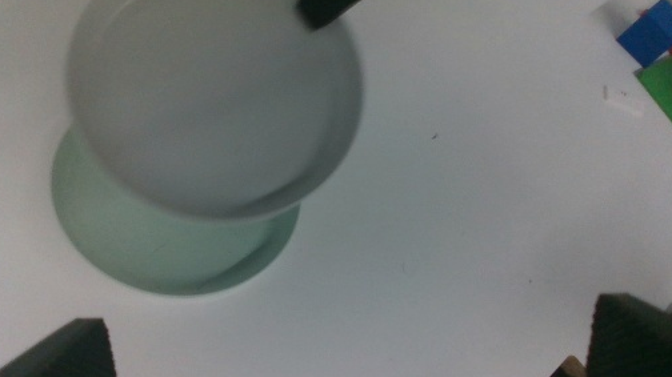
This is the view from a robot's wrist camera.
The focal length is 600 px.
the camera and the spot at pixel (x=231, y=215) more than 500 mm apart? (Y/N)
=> N
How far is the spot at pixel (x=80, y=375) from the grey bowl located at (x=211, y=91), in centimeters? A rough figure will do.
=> About 31 cm.
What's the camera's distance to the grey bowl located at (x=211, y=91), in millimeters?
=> About 393 mm from the camera.
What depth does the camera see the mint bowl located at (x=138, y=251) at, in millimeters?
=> It's 447 mm away.
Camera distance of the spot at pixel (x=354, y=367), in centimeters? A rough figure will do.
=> 46 cm from the camera.
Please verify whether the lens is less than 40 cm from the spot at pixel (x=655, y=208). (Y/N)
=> N
